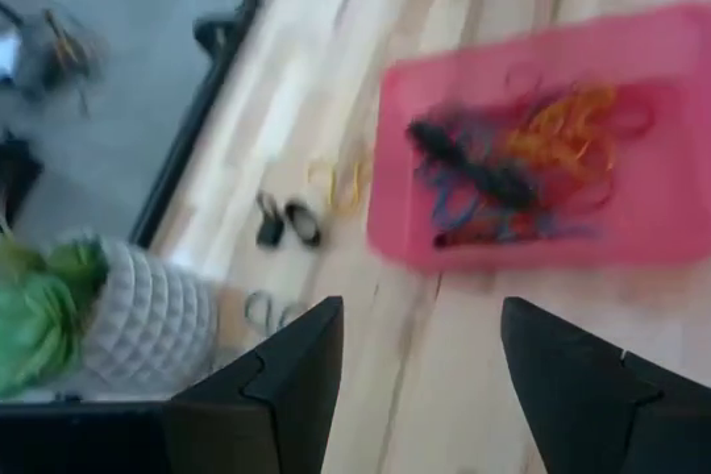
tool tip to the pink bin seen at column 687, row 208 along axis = 8.2 inches
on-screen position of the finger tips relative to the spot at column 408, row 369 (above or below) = above
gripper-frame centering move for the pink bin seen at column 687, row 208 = 8.5 inches to the right / 1.2 inches down
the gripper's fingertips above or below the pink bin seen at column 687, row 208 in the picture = below
